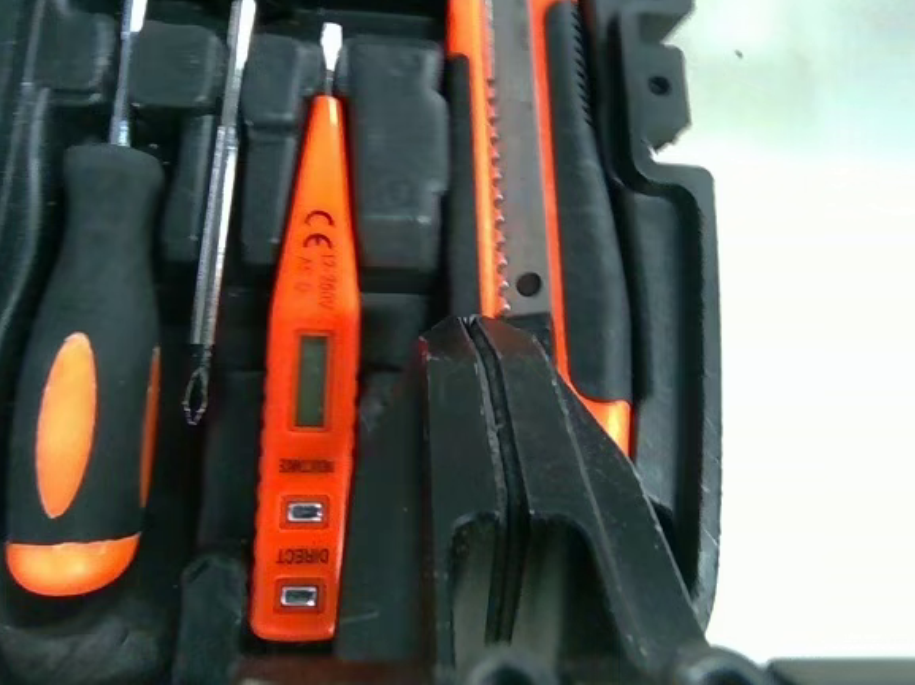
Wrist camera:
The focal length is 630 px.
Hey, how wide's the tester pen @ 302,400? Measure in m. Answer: about 0.017 metres
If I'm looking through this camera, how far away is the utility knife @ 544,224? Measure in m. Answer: about 0.129 metres
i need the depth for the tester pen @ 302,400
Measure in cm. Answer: about 11.5 centimetres
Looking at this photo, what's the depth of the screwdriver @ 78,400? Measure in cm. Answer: about 10.7 centimetres
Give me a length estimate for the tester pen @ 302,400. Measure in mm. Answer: about 127 millimetres
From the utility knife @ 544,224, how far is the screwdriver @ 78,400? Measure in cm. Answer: about 9.3 centimetres
